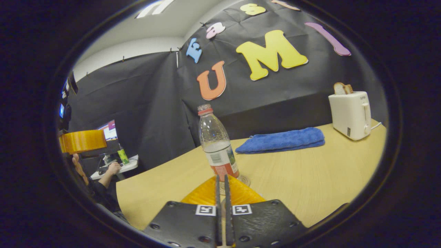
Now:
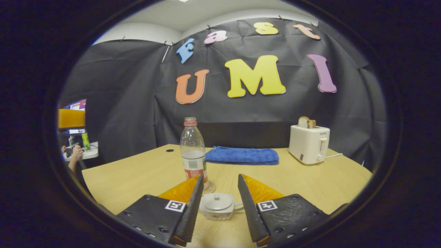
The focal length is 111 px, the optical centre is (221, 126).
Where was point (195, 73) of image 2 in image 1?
[212, 68]
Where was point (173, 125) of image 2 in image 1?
hidden
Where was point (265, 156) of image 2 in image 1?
[308, 137]
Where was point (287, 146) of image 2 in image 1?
[331, 121]
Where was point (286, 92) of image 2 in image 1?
[308, 61]
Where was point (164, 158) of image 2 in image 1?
[199, 157]
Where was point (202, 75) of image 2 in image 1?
[219, 67]
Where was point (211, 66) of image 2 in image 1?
[224, 56]
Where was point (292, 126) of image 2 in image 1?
[329, 97]
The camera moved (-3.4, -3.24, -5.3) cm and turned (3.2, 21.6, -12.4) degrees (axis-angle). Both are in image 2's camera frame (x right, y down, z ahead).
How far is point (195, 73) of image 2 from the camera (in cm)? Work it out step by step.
In image 1: (212, 68)
Lens distortion: too large to triangulate
Depth by eye ~ 80.1 cm
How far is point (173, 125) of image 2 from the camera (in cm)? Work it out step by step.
In image 1: hidden, so can't triangulate
Depth by eye ~ 84.5 cm
